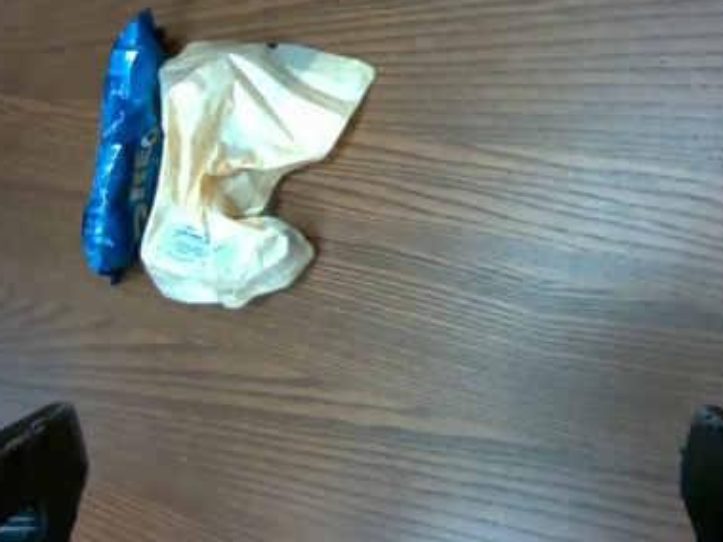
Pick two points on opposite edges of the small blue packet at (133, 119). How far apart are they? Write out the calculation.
Actual span ~ 18.8 cm
Edges: (108, 275), (151, 13)
Span in pixels = sqrt((151 - 108)**2 + (275 - 13)**2) = 266 px
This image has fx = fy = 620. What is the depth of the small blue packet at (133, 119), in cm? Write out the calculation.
Depth = focal length * actual span / span in pixels = 620 * 18.8 / 266 = 43.8 cm
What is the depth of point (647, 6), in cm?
34.3
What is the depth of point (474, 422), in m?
0.361
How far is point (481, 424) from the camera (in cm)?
36.0
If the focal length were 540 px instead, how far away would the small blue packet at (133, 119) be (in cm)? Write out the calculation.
Depth = focal length * actual span / span in pixels = 540 * 18.8 / 266 = 38.2 cm
